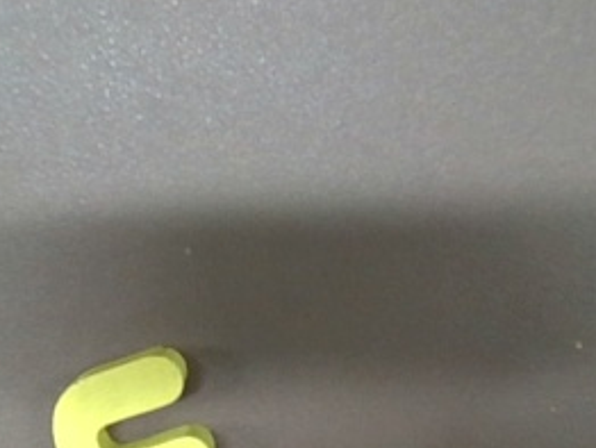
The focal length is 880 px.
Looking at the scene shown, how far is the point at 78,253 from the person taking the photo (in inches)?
5.84

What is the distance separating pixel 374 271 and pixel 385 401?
0.074ft

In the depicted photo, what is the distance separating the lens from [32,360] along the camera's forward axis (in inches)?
5.89

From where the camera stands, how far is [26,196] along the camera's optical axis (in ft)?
0.483

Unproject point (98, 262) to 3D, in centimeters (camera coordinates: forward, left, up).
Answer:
(14.8, 3.4, -0.7)

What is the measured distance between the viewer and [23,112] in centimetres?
14.6

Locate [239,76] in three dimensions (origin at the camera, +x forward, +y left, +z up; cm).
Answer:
(14.7, 1.0, 2.4)

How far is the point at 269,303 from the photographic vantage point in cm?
15.0

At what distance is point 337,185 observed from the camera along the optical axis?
0.149 meters

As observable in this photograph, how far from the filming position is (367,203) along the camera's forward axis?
0.489ft

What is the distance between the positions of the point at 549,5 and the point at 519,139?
0.073 feet

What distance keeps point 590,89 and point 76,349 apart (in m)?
0.097

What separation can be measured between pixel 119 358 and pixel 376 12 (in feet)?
0.238

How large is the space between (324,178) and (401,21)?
2.9cm

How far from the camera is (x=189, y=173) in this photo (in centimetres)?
14.8

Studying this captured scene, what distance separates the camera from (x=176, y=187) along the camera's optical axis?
148mm

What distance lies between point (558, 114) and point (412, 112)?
2.4 centimetres

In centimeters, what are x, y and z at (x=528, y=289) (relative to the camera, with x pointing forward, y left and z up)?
(15.1, -3.9, -1.1)
